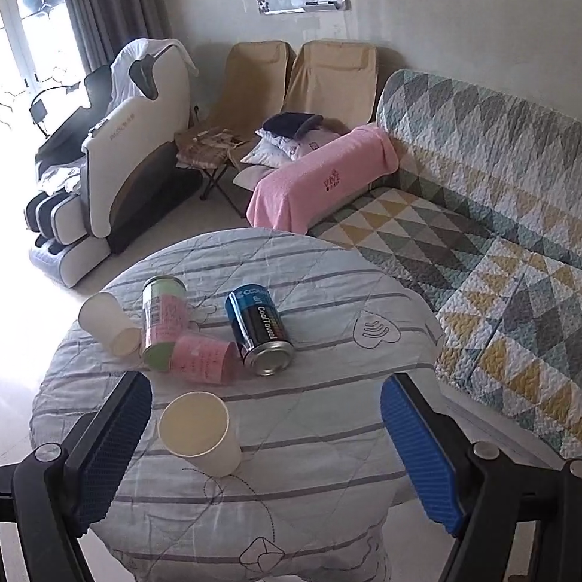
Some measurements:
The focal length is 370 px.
**If the items were listed from top to bottom as they appear in the image, would the white paper cup located at (201, 431) come after the blue can located at (259, 331)?**
yes

**If the arm picks up objects in order from the right of the image to the left, which does it grab first, the green-pink can located at (162, 322) or the blue can located at (259, 331)?**
the blue can

**If the green-pink can located at (162, 322) and the blue can located at (259, 331) were packed in a box in reverse order from how the photo shows them, which side would the green-pink can located at (162, 322) be on, left or right?**
right

